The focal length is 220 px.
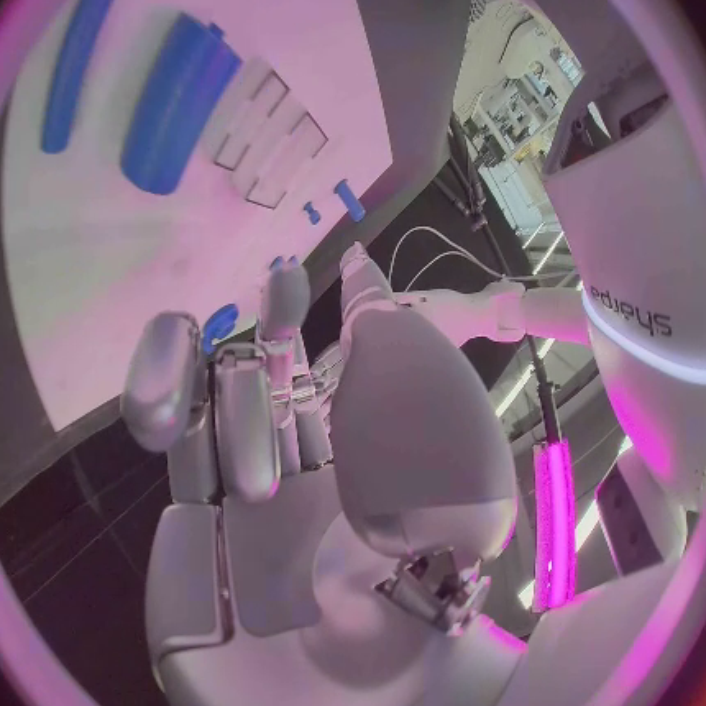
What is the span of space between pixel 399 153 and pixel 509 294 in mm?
349

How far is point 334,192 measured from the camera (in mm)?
251

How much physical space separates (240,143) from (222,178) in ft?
0.101

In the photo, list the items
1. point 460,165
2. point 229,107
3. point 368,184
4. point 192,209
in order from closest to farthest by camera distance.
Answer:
1. point 229,107
2. point 192,209
3. point 368,184
4. point 460,165

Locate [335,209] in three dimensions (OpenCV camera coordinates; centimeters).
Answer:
(-2.4, -16.8, 29.7)

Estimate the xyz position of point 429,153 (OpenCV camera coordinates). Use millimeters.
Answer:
(172, -343, 390)

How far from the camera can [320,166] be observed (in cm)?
19.0

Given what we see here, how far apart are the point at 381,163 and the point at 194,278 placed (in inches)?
11.07

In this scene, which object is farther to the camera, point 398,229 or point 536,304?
point 398,229

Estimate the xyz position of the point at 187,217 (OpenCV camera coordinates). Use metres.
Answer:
(-0.119, -0.078, 0.121)

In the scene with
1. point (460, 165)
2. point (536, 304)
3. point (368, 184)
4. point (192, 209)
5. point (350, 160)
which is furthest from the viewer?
point (460, 165)

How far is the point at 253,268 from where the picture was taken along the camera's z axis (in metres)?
0.261

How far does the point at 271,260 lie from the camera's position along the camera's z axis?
278 millimetres

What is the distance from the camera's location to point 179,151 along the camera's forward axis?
61 millimetres

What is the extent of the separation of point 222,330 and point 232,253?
121 mm

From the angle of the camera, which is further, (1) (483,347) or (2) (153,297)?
(1) (483,347)

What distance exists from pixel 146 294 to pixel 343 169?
9.18 inches

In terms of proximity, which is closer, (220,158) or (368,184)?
(220,158)

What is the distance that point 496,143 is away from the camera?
6.979 ft

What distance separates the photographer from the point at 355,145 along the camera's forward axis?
0.653 feet

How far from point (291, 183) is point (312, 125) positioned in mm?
44

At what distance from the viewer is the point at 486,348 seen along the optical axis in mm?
1051

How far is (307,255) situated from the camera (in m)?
0.373
